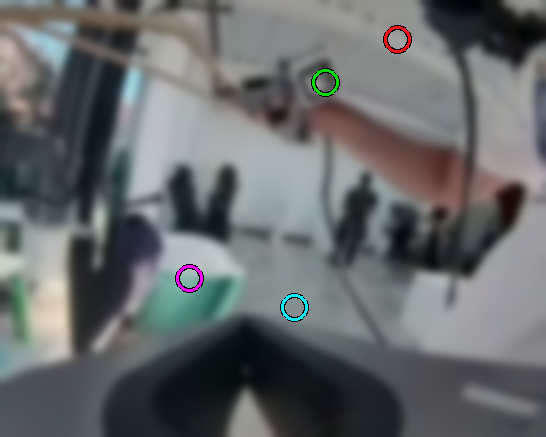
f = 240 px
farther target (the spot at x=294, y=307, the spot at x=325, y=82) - The spot at x=294, y=307.
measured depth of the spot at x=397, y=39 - 6ft.
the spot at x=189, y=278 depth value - 4ft.
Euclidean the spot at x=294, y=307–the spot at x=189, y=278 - 5ft.
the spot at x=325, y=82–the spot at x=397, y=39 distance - 8ft.
